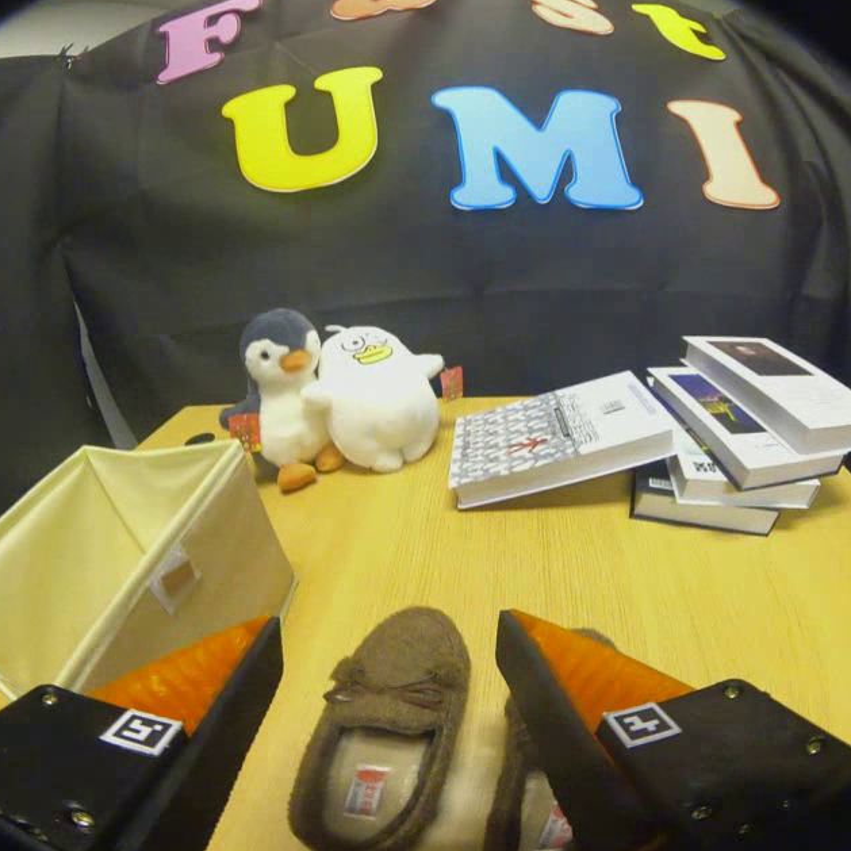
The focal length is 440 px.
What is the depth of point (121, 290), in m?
0.80
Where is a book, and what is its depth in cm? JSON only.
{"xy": [589, 429], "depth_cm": 43.1}
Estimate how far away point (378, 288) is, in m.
0.76
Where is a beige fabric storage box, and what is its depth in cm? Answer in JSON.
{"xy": [60, 625], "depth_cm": 28.5}
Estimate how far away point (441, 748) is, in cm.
21.7
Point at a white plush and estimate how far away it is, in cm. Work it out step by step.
Location: (372, 393)
Edge pixels: (318, 376), (439, 423)
Apparent span = √((439 − 318)² + (423 − 376)²) = 130 px
Actual span ≈ 16.2 cm
Distance from the camera = focal length × actual span ÷ apparent span = 440 × 16.2 ÷ 130 = 54.8 cm
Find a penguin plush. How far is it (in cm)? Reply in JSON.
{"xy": [276, 341], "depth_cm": 48.6}
